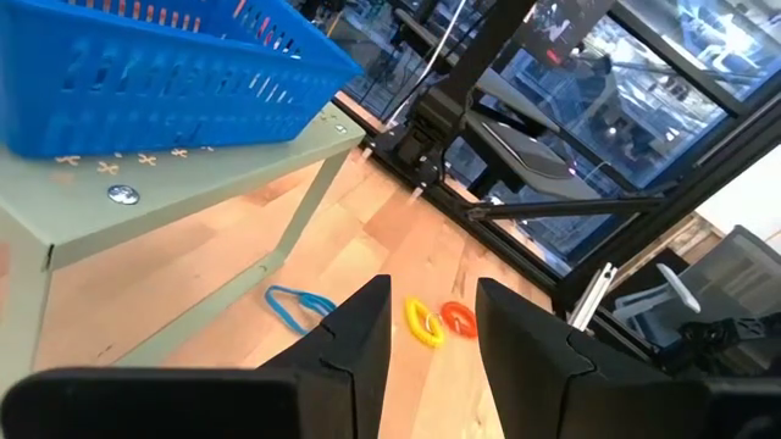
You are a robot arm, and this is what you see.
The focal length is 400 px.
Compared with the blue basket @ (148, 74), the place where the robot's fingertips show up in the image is lower.
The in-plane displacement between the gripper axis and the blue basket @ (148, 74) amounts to 90 mm to the left and 57 mm up.
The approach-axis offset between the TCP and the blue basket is 38 mm.
